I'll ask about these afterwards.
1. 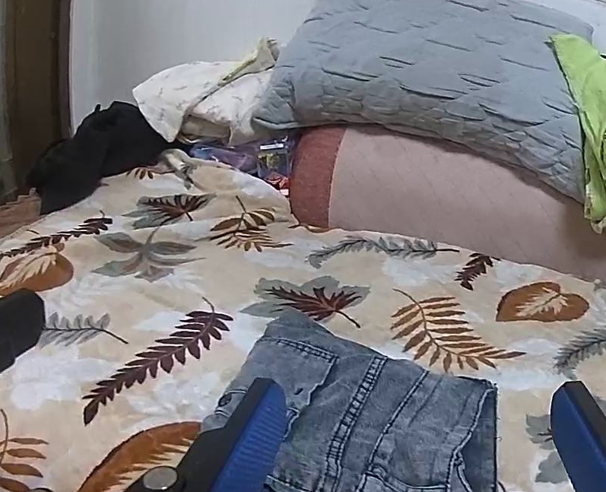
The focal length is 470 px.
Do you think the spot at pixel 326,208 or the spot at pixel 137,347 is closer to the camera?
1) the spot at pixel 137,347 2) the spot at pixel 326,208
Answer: 1
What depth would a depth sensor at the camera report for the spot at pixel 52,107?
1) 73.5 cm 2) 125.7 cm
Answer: 2
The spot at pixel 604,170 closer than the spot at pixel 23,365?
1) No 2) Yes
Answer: 1
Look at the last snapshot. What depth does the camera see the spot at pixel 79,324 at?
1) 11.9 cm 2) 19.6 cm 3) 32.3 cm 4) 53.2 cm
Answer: 4
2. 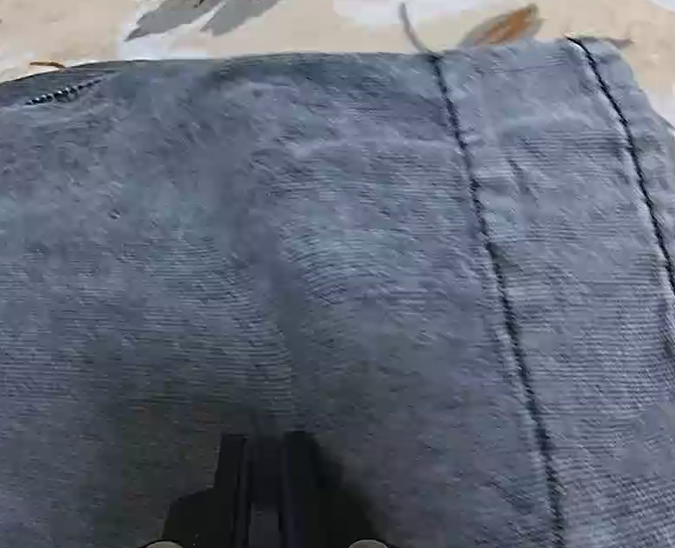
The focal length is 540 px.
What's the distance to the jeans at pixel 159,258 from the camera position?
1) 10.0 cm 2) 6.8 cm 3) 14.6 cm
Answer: 3
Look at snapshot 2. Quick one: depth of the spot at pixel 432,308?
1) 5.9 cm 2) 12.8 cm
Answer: 2
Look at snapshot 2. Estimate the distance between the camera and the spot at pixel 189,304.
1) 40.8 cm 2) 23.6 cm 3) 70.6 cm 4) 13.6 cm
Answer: 4
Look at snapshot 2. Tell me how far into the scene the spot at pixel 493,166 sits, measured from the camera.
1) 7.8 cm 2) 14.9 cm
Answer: 2
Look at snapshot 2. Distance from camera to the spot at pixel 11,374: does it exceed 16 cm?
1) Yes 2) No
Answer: 2
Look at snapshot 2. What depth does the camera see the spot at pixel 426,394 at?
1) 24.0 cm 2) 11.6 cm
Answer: 2
